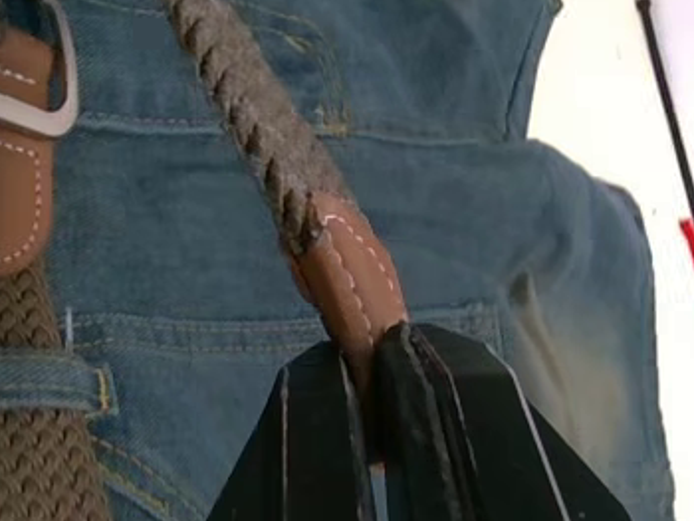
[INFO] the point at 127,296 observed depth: 8.0 inches
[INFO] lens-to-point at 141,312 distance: 8.1 inches
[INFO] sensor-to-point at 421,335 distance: 3.4 inches
